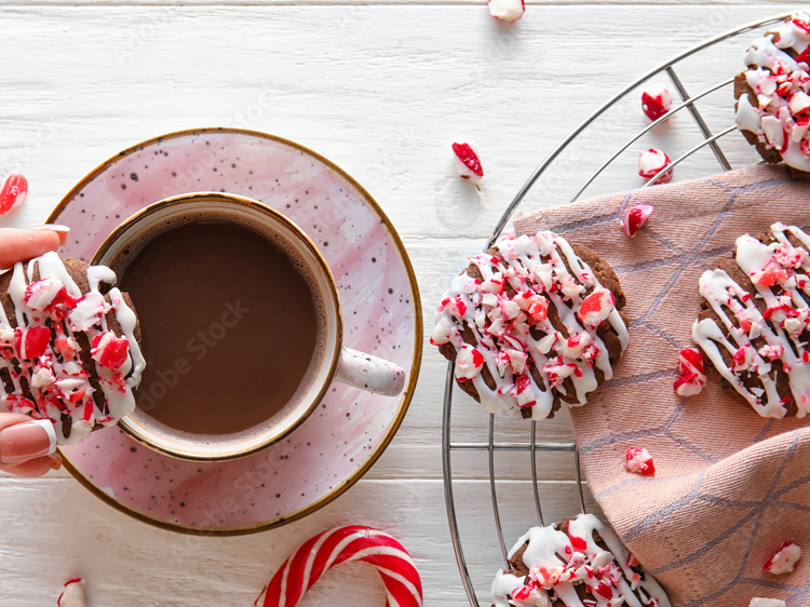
[request] How wide is the chocolate cookie seen at (532,325), so I know how far to open the claw? Use centimetres.
[reply] 6.7
[request] check: width of the pink ceramic saucer seen at (363,320) < 10 centimetres? (yes/no)
[reply] no
[request] Would you say the speckled pink mug seen at (325,305) is wider than 20 centimetres? (yes/no)
[reply] no
[request] distance from camera to the pink ceramic saucer seen at (363,320)? Use centimetres.
[reply] 42.3
